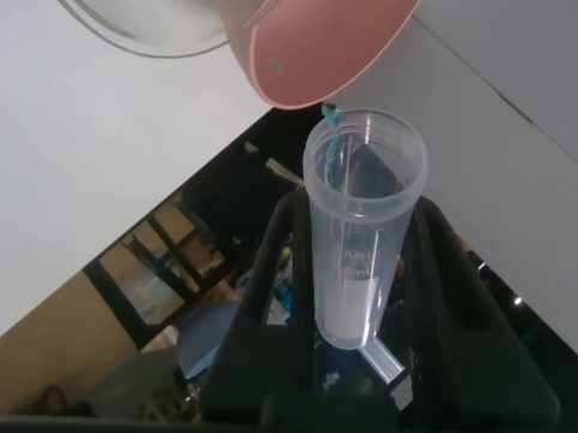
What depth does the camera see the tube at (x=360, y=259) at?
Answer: 4.5 inches
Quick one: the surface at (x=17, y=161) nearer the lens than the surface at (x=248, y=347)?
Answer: Nope
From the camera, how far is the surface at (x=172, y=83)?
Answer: 10.9 inches
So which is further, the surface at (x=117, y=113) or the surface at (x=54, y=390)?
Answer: The surface at (x=54, y=390)
